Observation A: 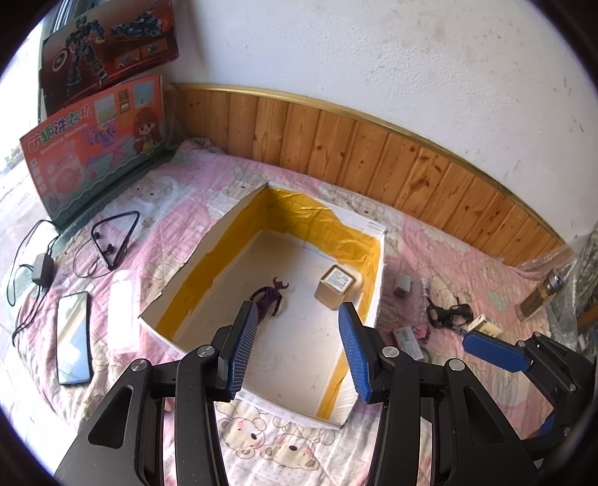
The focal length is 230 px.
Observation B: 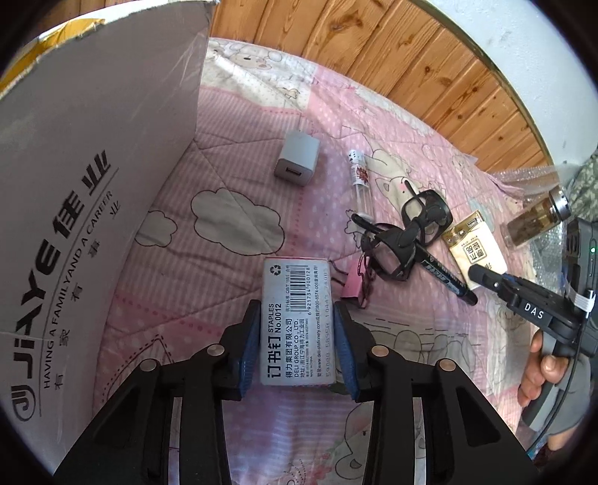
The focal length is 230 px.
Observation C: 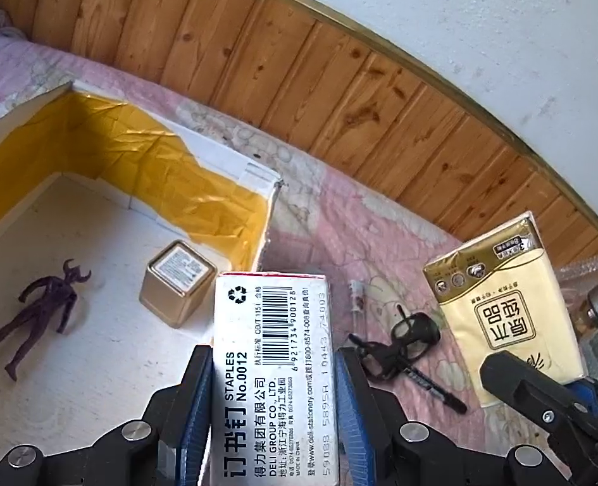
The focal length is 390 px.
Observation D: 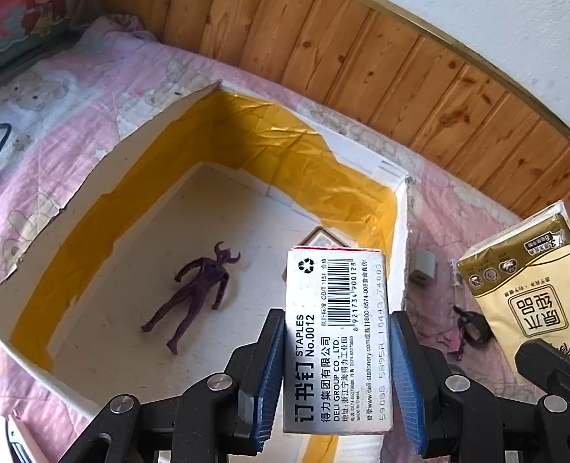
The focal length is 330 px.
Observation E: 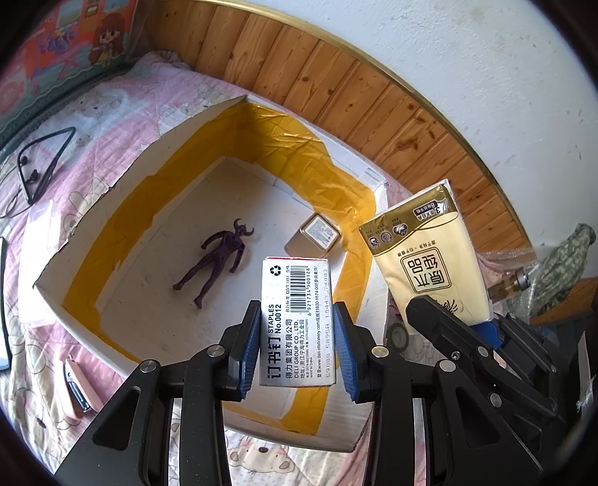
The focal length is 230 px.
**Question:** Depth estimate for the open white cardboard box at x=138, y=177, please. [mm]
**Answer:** 150

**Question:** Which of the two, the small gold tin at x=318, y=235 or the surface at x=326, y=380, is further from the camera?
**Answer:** small gold tin at x=318, y=235

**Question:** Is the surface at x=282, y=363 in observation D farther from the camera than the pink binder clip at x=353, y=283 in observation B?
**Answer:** No

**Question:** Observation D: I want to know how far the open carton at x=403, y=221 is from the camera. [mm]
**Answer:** 268

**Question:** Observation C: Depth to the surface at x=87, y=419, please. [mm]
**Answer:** 235

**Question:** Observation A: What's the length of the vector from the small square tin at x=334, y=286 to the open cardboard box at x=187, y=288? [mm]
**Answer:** 215

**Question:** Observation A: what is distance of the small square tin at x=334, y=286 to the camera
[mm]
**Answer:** 348

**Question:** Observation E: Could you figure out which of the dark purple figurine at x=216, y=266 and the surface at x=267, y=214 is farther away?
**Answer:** surface at x=267, y=214

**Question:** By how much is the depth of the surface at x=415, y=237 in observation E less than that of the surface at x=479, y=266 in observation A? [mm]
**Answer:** 434

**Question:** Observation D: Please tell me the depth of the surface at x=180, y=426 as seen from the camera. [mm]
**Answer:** 65

